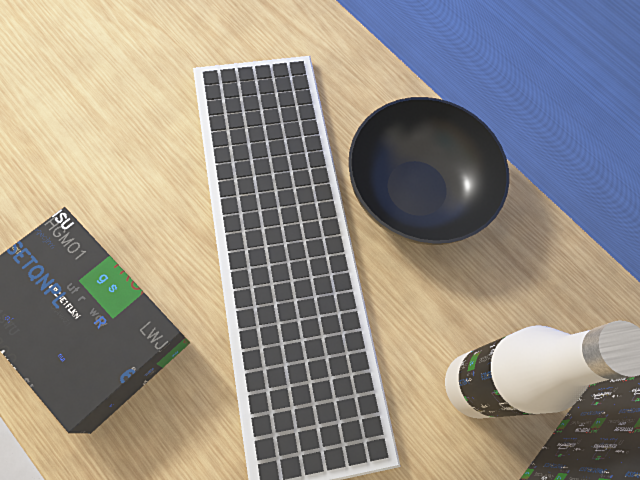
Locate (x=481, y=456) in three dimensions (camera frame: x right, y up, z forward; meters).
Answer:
(0.146, -0.195, 0.487)

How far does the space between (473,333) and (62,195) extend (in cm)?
42.9

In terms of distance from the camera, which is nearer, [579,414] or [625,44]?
[579,414]

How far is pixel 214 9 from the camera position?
632 mm

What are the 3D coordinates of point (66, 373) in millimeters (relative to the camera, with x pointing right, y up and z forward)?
(-202, -106, 431)

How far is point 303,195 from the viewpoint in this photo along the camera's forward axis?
542 millimetres

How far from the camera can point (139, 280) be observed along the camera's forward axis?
0.517m

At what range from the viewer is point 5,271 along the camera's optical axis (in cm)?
45.4

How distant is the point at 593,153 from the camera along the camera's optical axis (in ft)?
2.253

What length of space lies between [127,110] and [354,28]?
0.911 feet

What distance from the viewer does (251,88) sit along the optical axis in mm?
580

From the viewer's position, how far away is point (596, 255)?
56.4cm

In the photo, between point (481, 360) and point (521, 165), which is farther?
point (521, 165)

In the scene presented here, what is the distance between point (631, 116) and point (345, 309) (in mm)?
401

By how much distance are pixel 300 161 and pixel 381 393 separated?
0.241 m

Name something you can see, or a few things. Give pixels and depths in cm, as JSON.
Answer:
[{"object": "keyboard", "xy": [290, 278], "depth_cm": 51.5}, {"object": "box", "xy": [79, 324], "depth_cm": 44.4}]

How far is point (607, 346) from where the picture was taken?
0.291 m

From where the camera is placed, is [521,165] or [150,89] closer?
[150,89]
